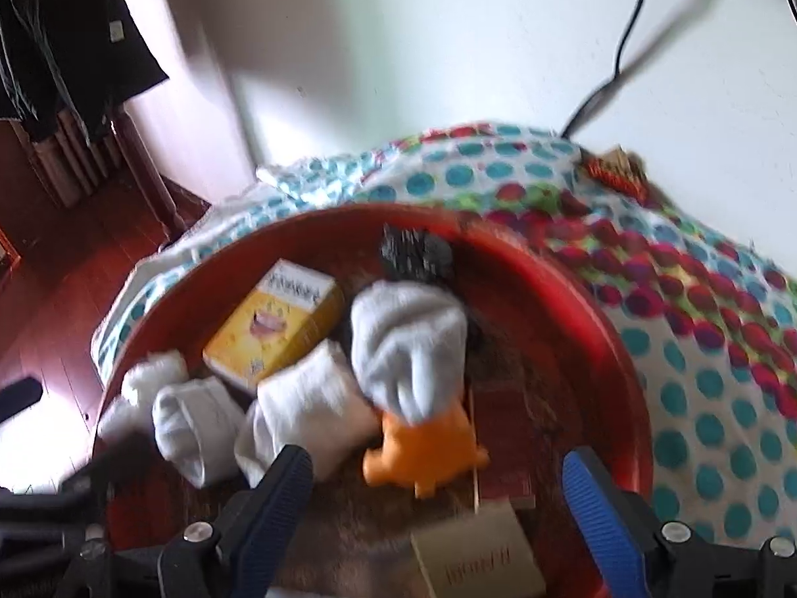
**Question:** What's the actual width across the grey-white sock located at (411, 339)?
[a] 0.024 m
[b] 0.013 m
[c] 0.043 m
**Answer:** [c] 0.043 m

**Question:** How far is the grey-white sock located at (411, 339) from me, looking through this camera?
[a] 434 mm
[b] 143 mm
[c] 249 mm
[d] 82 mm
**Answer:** [b] 143 mm

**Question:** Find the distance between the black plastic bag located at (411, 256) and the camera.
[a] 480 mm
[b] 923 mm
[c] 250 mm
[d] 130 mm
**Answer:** [c] 250 mm

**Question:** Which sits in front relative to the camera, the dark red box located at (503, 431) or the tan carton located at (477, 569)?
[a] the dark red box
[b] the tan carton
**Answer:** [b] the tan carton

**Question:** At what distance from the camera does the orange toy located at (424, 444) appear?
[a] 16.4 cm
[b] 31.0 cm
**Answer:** [a] 16.4 cm

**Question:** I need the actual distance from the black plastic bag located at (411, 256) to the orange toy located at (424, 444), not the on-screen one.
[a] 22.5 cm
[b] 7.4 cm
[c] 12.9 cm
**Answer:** [c] 12.9 cm

